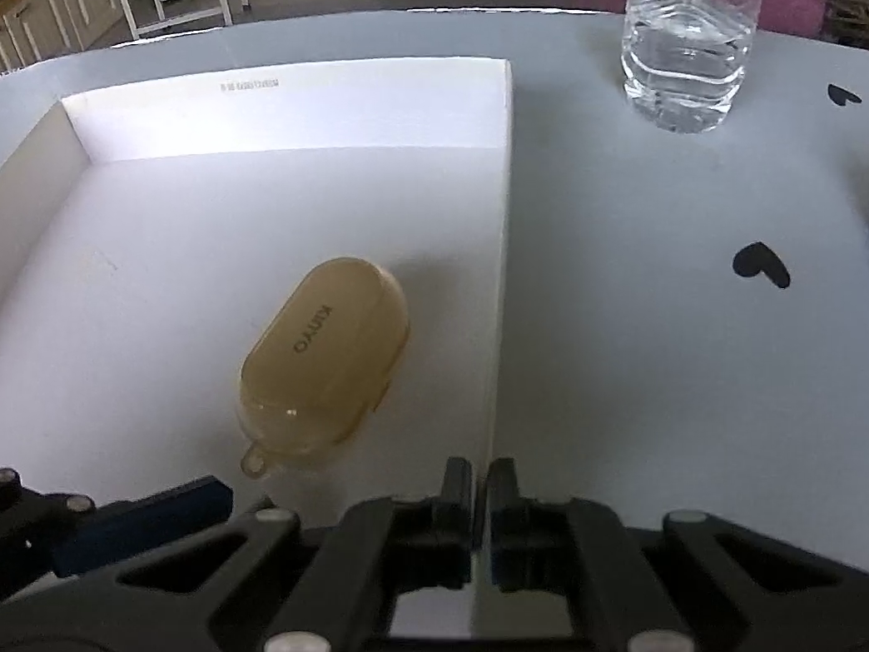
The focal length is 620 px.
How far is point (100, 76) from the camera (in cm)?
40.3
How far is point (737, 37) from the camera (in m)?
0.272
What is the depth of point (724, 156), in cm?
30.4
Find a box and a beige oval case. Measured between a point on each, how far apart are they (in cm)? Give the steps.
Box: pixel (76, 338), depth ≈ 23.9 cm
Beige oval case: pixel (325, 361), depth ≈ 18.4 cm
Gap across the image ≈ 13.9 cm
Depth gap = 23.9 − 18.4 = 5.5 cm
Straight-line distance = √(gap across the image² + depth gap²) = √(13.9² + 5.5²) = 14.9 cm
